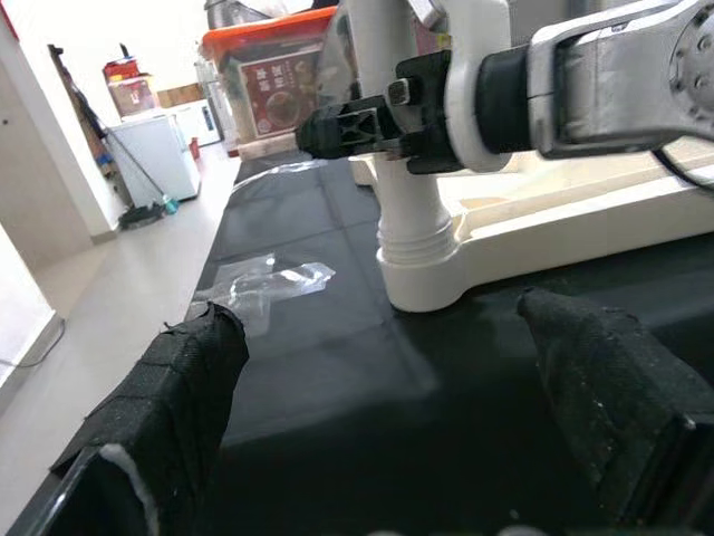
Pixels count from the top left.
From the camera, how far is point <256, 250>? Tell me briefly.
In this image, the depth of point <256, 250> is roughly 483 mm.
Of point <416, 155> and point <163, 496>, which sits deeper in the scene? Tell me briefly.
As for point <416, 155> and point <163, 496>, the farther away is point <416, 155>.
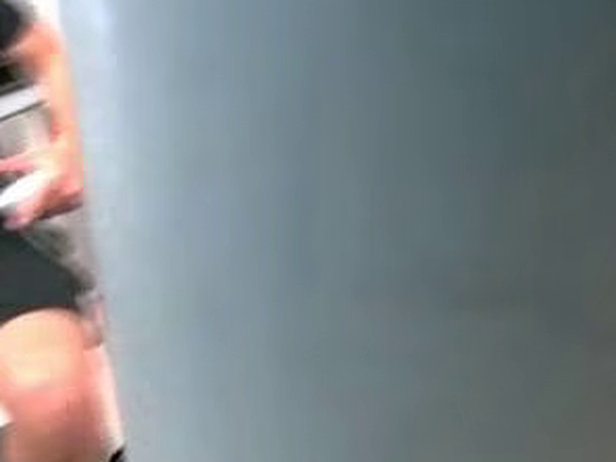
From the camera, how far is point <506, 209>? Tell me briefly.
In this image, the depth of point <506, 209> is roughly 45 mm.
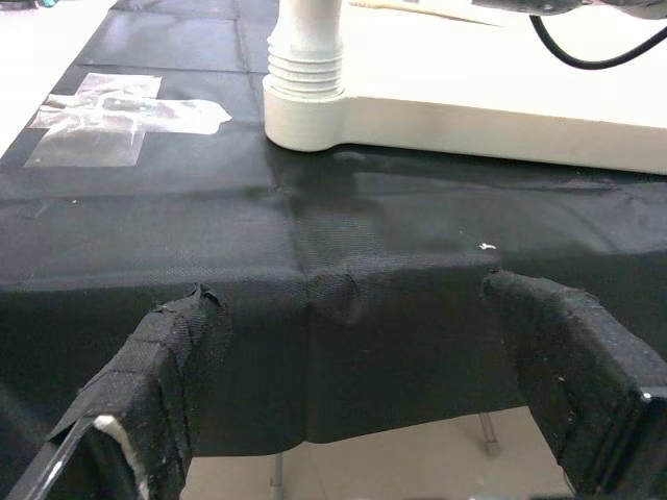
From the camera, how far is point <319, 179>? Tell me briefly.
In this image, the depth of point <319, 179> is roughly 267 mm.
